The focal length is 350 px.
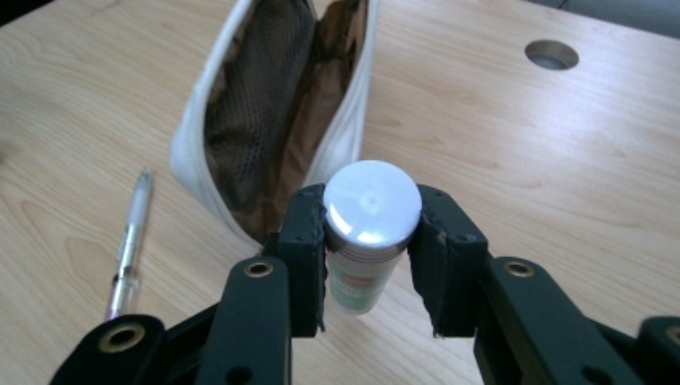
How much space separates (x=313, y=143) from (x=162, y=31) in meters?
0.25

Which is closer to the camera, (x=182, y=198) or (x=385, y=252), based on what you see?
(x=385, y=252)

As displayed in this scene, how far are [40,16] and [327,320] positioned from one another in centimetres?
49.9

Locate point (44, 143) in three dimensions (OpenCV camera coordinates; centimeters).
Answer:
(-25.8, -4.2, 30.2)

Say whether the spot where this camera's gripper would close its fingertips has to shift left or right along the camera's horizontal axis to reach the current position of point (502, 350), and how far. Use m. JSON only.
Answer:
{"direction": "right", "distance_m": 0.024}

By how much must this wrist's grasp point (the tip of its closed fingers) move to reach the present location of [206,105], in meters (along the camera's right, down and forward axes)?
(-0.070, -0.046, 0.047)

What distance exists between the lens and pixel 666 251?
0.742 ft

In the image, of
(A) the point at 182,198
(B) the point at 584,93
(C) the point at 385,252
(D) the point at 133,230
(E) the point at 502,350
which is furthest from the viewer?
(B) the point at 584,93

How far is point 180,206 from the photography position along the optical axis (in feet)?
0.85

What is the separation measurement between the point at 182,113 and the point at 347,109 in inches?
8.57

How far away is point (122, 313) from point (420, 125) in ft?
0.84

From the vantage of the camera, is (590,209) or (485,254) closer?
(485,254)

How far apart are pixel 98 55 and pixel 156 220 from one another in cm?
23.8

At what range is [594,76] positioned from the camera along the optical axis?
12.68 inches

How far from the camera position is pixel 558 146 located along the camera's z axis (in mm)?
278

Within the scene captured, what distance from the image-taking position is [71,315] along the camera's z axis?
0.718 feet

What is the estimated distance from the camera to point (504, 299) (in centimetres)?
6.4

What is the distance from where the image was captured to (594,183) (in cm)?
25.7

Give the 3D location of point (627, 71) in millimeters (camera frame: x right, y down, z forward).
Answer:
(270, -113, 324)

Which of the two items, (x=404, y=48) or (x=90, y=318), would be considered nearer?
(x=90, y=318)

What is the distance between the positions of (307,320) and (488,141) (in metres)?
0.25

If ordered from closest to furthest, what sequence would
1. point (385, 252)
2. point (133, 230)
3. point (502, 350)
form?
1. point (502, 350)
2. point (385, 252)
3. point (133, 230)

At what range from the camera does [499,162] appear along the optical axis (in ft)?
0.89

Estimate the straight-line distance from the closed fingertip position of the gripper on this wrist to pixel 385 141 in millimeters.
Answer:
184

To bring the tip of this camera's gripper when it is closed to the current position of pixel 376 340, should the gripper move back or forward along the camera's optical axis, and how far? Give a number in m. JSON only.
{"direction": "forward", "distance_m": 0.091}

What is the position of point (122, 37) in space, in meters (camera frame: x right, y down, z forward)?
(-0.241, -0.172, 0.386)

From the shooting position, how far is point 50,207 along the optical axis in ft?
0.87
